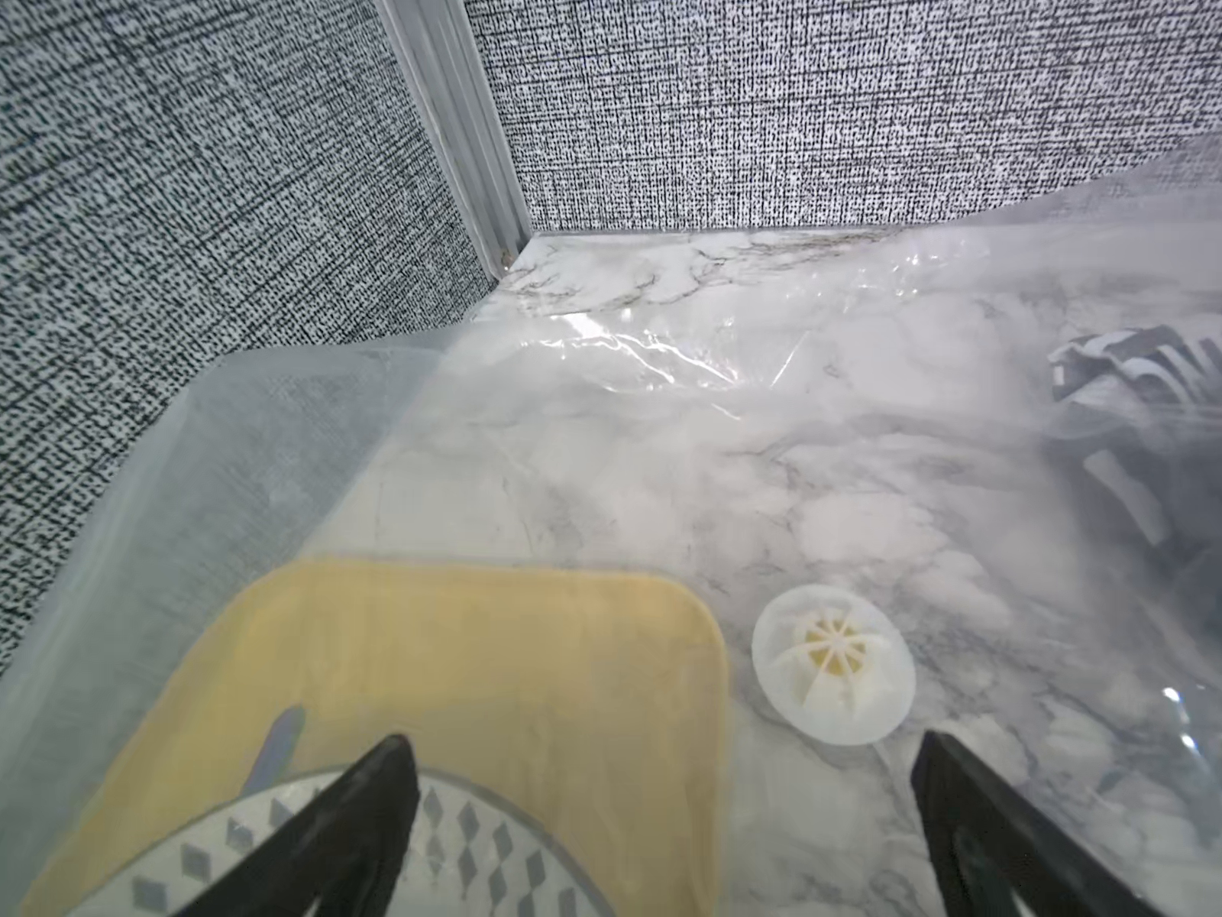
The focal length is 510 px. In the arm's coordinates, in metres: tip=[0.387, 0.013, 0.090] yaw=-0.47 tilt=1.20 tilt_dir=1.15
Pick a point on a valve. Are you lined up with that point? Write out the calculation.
Valve: at (835, 666)
Spot straight below the gripper: (691, 833)
Offset right in the picture ~ 0.052 m
Offset up in the picture ~ 0.045 m
Picture right, in the arm's axes = (cos(yaw), sin(yaw)) = (cos(-0.47), sin(-0.47)) = (0.892, -0.453)
Picture up, in the arm's axes = (-sin(yaw), cos(yaw)) = (0.453, 0.892)
Move = offset right * picture right + offset up * picture up = 0.052 * (0.892, -0.453) + 0.045 * (0.453, 0.892) = (0.067, 0.017) m
Goal = tip + move = (0.387, 0.013) + (0.067, 0.017) = (0.454, 0.030) m
Distance to move = sqrt(0.067**2 + 0.017**2) = 0.069 m
Lined up (within 0.02 m)? 0.069 >= 0.02, so no
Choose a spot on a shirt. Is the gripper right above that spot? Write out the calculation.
Shirt: at (1218, 492)
Spot straight below the gripper: (691, 833)
Offset right in the picture ~ 0.212 m
Offset up in the picture ~ 0.100 m
Picture right, in the arm's axes = (cos(yaw), sin(yaw)) = (cos(-0.47), sin(-0.47)) = (0.892, -0.453)
Picture up, in the arm's axes = (-sin(yaw), cos(yaw)) = (0.453, 0.892)
Move = offset right * picture right + offset up * picture up = 0.212 * (0.892, -0.453) + 0.100 * (0.453, 0.892) = (0.234, -0.007) m
Goal = tip + move = (0.387, 0.013) + (0.234, -0.007) = (0.621, 0.006) m
Distance to move = sqrt(0.234**2 + (-0.007)**2) = 0.234 m
Lined up (within 0.02 m)? 0.234 >= 0.02, so no
